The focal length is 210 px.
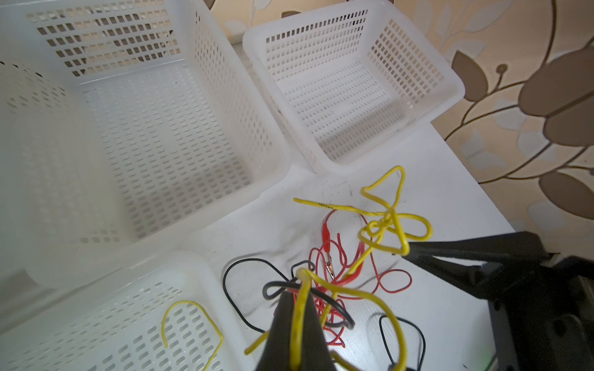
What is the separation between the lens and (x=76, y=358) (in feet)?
0.731

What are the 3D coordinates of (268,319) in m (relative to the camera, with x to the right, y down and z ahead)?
(-0.040, 0.176, 0.289)

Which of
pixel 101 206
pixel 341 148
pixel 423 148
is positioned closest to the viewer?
pixel 101 206

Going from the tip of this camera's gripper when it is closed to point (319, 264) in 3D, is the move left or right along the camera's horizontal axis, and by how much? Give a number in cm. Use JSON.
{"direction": "right", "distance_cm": 3.6}

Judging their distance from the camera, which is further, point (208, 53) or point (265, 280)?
point (208, 53)

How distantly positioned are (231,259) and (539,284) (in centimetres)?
31.1

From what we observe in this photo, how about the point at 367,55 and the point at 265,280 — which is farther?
the point at 367,55

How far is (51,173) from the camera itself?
0.227m

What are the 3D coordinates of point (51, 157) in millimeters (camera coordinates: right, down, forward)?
(-281, -30, 236)

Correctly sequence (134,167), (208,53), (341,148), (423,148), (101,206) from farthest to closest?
(423,148) → (341,148) → (208,53) → (134,167) → (101,206)

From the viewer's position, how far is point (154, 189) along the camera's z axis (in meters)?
0.307

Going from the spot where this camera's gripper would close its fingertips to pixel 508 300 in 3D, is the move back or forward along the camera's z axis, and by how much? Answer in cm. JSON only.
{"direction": "forward", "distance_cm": 5.8}

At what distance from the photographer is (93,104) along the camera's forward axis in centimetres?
33.0

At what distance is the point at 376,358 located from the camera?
0.302m

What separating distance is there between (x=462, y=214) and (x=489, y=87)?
0.843ft

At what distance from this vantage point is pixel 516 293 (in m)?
0.151

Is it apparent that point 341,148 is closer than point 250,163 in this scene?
No

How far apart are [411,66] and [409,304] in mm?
432

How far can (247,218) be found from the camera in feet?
1.077

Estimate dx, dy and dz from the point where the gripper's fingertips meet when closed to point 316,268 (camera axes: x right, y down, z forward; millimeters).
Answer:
(33, 72, 231)

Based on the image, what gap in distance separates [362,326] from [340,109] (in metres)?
0.371

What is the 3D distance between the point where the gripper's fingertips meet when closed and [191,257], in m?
0.149

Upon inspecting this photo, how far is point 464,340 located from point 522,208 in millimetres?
330

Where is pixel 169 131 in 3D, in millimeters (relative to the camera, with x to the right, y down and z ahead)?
(-210, -82, 342)

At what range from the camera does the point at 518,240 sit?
0.449 feet

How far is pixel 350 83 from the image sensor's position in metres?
0.469

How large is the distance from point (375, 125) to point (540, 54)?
28.6cm
